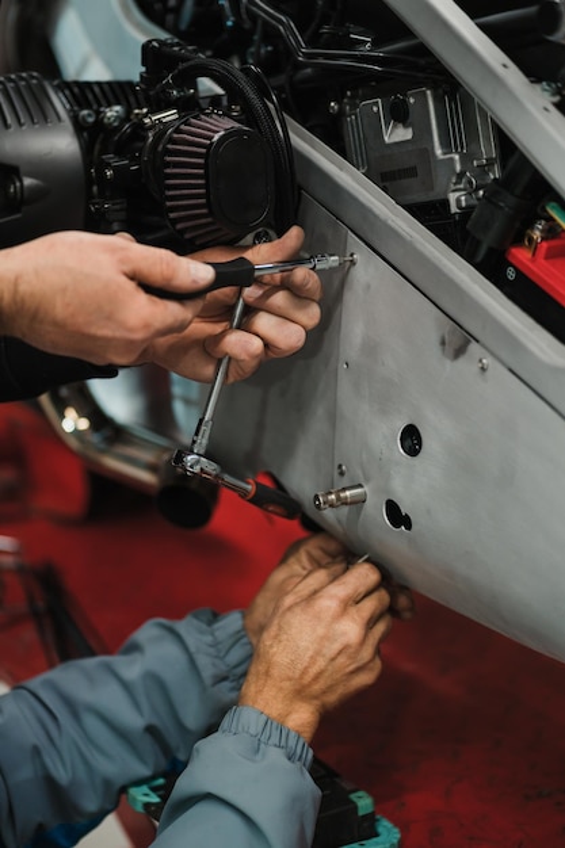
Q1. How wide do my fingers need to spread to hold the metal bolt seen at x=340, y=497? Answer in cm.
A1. 1.6 cm.

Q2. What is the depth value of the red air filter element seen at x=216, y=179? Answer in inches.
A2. 54.1 in.

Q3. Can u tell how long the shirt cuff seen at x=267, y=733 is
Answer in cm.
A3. 9.1 cm.

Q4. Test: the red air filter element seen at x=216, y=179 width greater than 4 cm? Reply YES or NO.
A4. YES.

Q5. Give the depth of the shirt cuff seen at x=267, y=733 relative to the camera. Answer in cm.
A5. 147.2 cm.

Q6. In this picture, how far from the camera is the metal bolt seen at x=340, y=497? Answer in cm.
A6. 150.8 cm.

